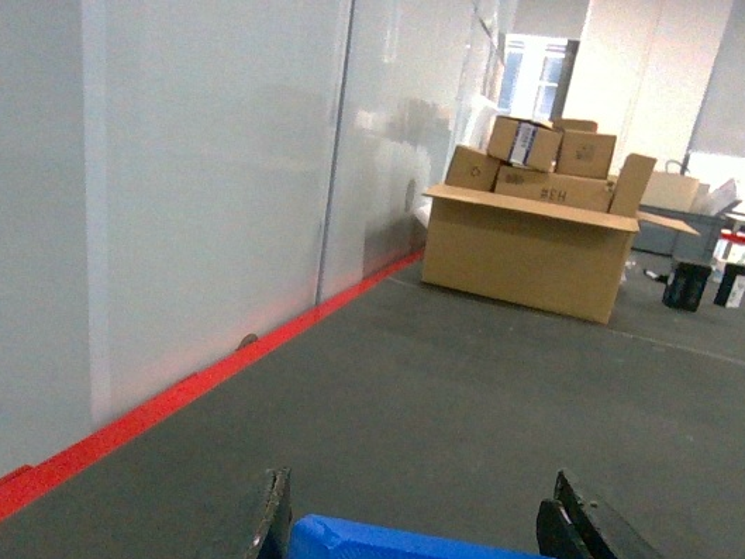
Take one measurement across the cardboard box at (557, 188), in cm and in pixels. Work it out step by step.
Real size: about 25.8 cm
Edge pixels: (497, 178), (610, 197)
Size in the image = sqrt((610 - 497)^2 + (197 - 178)^2) = 115 px
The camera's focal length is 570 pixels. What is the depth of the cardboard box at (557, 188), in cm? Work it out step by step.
Distance = focal length * real size / size in the image = 570 * 25.8 / 115 = 127.9 cm
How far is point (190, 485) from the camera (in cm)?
54.7
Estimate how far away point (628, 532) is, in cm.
8.1
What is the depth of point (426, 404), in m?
0.787
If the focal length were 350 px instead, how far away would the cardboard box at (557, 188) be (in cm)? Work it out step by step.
Distance = focal length * real size / size in the image = 350 * 25.8 / 115 = 78.5 cm
